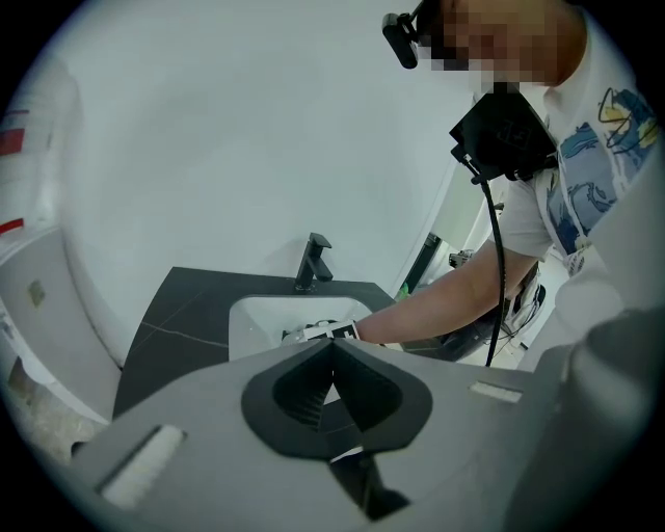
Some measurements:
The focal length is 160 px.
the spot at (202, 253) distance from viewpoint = 36.0 cm
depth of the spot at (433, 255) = 141.1 cm
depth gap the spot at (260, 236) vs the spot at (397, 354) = 34.2 cm
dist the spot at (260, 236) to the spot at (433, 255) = 155.9 cm
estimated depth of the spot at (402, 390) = 5.0 cm
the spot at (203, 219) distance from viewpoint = 32.7 cm
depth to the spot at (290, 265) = 50.8 cm
